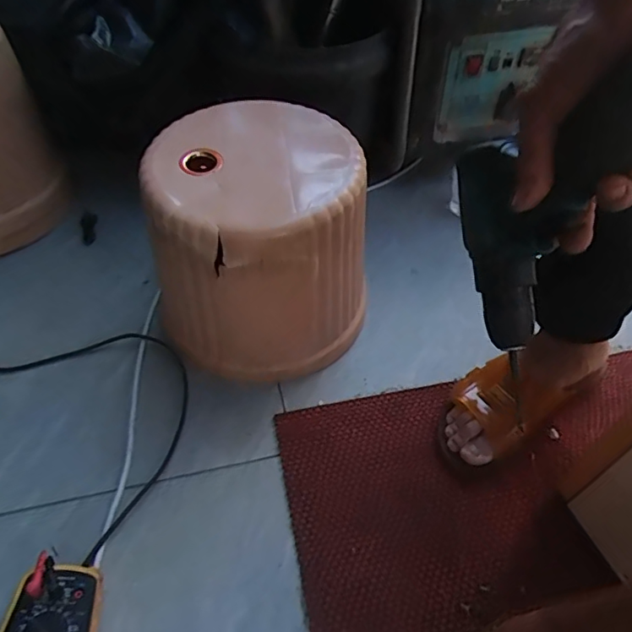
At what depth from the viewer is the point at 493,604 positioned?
1.725 feet

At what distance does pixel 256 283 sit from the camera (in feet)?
1.839

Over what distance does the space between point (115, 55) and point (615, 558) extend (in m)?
0.841

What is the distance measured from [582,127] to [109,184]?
78.0 centimetres

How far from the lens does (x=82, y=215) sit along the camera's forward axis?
2.894ft

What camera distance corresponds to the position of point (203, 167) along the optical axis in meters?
0.593

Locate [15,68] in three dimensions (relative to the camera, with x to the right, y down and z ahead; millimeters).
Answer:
(-421, -348, 736)

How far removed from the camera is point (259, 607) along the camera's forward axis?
1.736 feet

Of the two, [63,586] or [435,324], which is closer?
[63,586]

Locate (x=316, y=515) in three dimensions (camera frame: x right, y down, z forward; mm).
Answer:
(0, 222, 582)

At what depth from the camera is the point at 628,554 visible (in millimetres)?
527

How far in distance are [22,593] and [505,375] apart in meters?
0.559

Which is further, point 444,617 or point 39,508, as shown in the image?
point 39,508

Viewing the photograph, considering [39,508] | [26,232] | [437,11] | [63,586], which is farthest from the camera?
[26,232]

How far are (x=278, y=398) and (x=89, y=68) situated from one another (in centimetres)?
49.0

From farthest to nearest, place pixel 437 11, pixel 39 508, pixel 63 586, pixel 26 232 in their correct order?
1. pixel 26 232
2. pixel 437 11
3. pixel 39 508
4. pixel 63 586

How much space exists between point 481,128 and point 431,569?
2.299 ft

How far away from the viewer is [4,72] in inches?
28.04

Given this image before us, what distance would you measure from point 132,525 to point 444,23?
2.526ft

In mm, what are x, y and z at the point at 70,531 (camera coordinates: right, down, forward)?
(-265, 232, 567)

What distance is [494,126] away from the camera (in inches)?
35.27

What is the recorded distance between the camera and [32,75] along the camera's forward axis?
0.743 metres

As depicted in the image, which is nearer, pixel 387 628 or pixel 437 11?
pixel 387 628
